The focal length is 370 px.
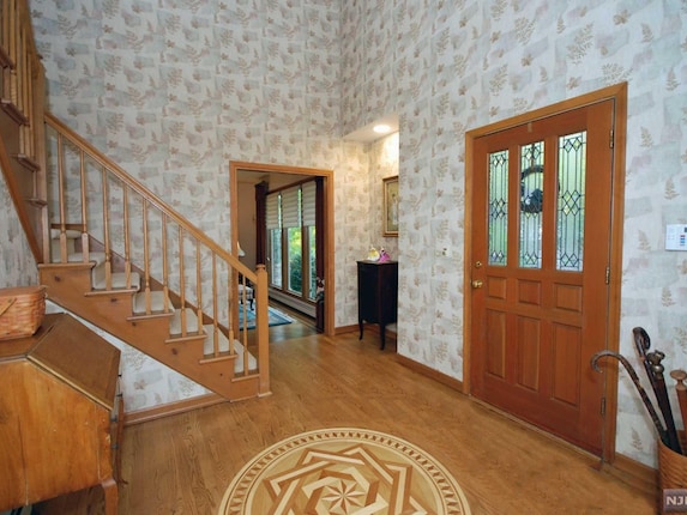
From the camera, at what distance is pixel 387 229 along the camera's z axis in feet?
14.9

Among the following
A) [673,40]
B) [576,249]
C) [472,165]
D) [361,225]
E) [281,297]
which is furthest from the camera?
[281,297]

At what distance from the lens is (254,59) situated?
398 centimetres

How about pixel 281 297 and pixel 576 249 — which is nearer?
pixel 576 249

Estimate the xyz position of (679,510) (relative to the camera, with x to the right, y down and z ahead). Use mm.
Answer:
(1419, 1073, 1591)

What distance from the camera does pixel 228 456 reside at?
7.15 ft

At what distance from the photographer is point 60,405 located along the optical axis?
50.0 inches

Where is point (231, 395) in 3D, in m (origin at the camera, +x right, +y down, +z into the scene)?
(-0.88, 1.09, 2.88)

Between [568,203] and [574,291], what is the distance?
1.76 feet

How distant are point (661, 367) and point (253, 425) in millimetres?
2298

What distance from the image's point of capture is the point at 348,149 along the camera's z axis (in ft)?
15.2

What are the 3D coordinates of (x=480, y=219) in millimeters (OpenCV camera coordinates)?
(1031, -286, 2808)

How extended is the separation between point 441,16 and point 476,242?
1.88 metres

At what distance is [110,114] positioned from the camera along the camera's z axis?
334 centimetres

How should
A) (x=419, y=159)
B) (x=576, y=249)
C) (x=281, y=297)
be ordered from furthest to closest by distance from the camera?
(x=281, y=297) → (x=419, y=159) → (x=576, y=249)

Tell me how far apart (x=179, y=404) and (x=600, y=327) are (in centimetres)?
284

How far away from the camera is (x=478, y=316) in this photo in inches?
112

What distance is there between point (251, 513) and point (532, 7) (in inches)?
131

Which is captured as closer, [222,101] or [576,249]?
[576,249]

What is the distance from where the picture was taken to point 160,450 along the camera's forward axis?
2.25 m

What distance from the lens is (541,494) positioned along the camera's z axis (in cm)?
187

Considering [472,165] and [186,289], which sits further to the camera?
[186,289]

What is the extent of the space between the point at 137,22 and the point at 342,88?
7.23ft
